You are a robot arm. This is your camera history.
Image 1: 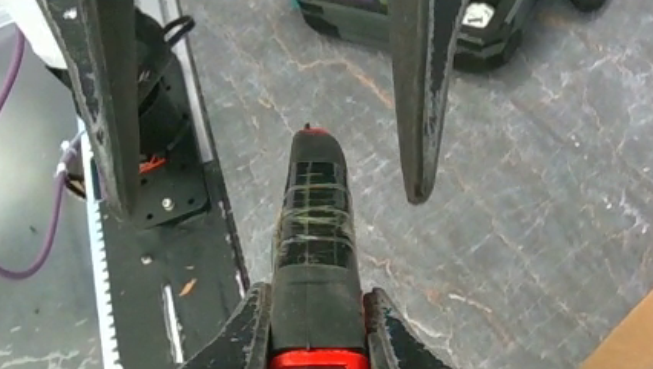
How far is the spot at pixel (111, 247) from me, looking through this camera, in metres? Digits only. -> 0.592
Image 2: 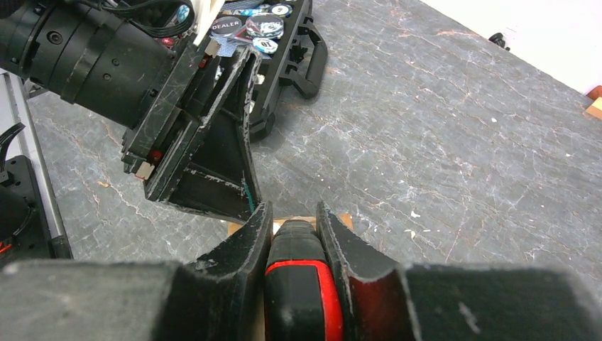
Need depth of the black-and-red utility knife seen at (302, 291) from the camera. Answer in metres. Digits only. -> 0.078
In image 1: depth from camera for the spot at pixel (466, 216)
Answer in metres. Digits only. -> 0.531
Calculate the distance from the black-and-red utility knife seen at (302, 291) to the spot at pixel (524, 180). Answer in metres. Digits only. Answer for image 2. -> 0.418
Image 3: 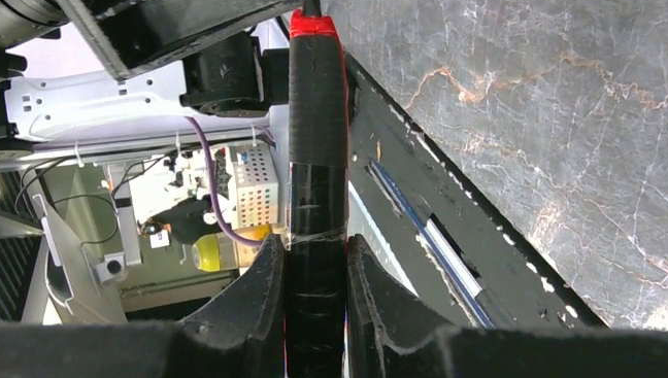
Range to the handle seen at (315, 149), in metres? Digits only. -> 0.125
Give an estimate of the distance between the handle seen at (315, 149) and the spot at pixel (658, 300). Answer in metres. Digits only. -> 0.147
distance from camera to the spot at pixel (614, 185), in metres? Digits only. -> 0.182
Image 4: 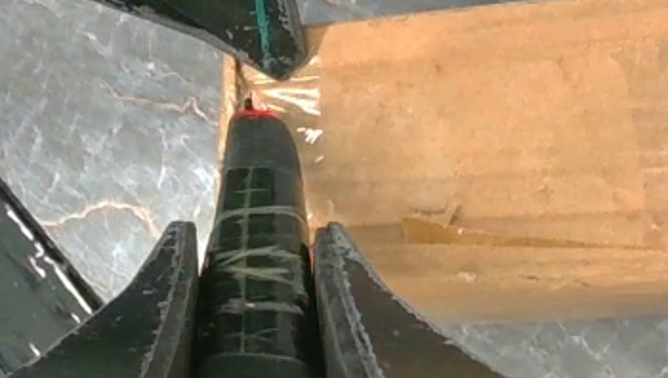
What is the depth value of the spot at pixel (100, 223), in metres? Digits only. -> 0.452
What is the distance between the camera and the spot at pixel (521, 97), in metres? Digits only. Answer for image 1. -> 0.577
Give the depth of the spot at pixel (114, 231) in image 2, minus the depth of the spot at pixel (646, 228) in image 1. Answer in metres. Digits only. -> -0.129
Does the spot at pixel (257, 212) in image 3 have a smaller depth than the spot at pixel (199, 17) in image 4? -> No.
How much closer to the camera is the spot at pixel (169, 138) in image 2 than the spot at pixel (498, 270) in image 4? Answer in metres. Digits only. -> 0.037
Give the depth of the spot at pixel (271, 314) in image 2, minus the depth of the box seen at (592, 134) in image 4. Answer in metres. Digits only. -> -0.141
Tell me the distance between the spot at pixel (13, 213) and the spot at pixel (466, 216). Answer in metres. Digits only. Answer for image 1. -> 0.430
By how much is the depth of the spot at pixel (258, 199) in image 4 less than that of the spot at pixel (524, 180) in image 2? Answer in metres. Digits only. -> 0.236
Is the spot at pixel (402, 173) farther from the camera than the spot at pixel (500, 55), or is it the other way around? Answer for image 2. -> spot at pixel (500, 55)
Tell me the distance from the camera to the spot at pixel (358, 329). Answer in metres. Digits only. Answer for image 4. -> 0.096
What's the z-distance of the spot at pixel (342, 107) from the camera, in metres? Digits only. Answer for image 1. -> 0.616
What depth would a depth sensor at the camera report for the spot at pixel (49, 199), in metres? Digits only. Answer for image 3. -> 0.733
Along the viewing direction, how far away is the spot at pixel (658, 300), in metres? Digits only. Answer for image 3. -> 0.171
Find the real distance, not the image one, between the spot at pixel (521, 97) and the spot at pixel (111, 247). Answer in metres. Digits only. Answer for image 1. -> 0.385
